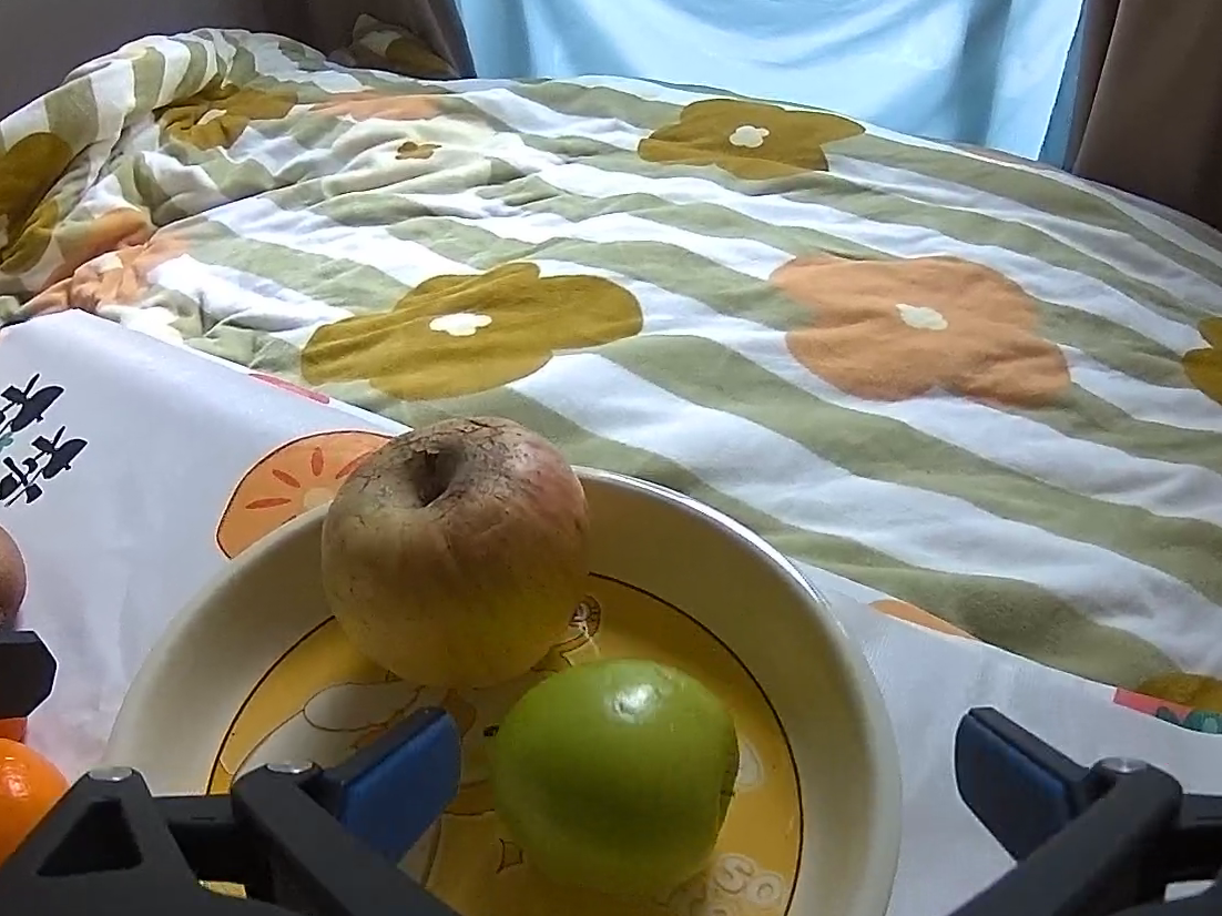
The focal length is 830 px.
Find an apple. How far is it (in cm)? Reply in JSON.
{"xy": [458, 551], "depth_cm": 18.4}
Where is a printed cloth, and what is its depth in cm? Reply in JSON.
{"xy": [136, 462], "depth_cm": 29.9}
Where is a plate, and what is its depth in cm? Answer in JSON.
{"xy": [835, 651], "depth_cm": 20.4}
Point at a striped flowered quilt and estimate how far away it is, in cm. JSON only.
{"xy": [802, 307], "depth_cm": 72.2}
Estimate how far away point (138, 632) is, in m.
0.24
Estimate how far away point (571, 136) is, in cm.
104.8
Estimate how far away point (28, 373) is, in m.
0.35
